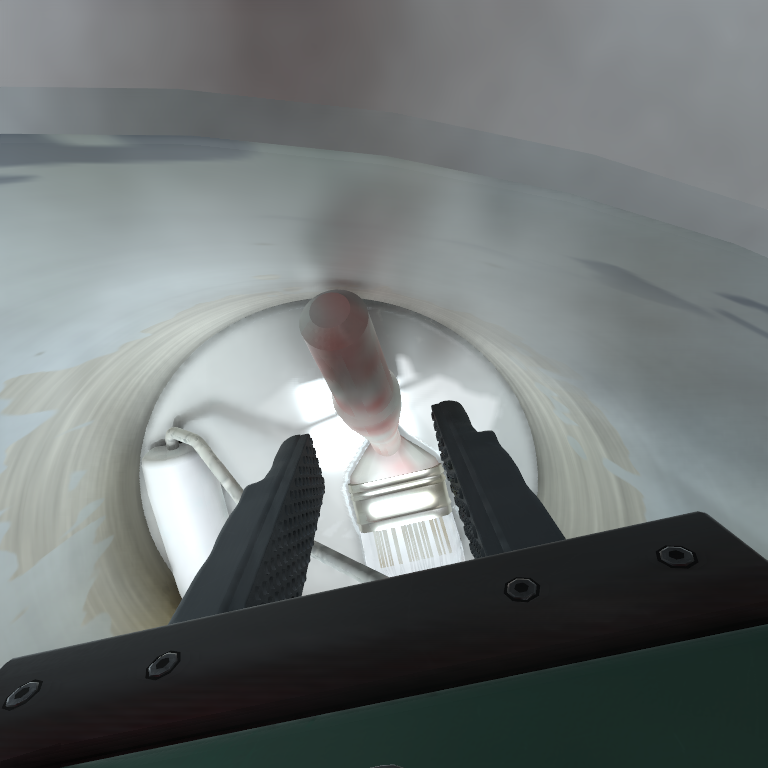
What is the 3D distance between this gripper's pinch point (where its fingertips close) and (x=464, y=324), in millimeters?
59

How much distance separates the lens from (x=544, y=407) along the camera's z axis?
214 mm

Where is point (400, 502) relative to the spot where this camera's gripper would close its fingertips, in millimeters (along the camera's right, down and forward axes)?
(12, 39, 71)

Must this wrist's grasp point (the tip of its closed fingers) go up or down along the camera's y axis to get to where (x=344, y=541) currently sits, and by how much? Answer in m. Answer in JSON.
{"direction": "down", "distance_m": 0.065}

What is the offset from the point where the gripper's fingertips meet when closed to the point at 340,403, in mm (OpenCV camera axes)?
(-14, -17, -6)

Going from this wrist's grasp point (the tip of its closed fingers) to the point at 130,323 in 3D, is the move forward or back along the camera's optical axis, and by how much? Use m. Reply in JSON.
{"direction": "back", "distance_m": 0.044}

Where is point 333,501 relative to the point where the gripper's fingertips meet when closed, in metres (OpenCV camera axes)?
(-0.025, 0.040, 0.077)

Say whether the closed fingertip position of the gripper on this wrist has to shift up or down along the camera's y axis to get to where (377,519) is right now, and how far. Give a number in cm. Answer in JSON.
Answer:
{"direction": "down", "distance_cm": 4.9}

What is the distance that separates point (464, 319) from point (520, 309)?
7.1cm

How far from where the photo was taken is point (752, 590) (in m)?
0.055

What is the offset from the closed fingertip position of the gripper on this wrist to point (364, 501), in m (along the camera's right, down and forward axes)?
(-0.008, 0.039, 0.072)

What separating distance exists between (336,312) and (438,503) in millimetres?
154

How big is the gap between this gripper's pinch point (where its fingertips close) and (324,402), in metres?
0.069

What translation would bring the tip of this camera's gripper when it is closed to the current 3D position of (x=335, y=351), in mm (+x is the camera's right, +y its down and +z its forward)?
(-11, -34, -47)

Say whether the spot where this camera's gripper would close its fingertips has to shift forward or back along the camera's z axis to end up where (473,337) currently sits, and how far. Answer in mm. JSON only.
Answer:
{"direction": "forward", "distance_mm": 29}

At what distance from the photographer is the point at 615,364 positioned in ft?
0.344

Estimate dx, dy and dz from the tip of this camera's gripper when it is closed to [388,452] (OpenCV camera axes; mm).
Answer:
(5, 11, 61)

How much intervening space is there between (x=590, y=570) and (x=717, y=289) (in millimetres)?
40

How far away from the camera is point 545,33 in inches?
1.05

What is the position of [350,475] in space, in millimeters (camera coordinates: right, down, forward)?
(-18, 50, 258)
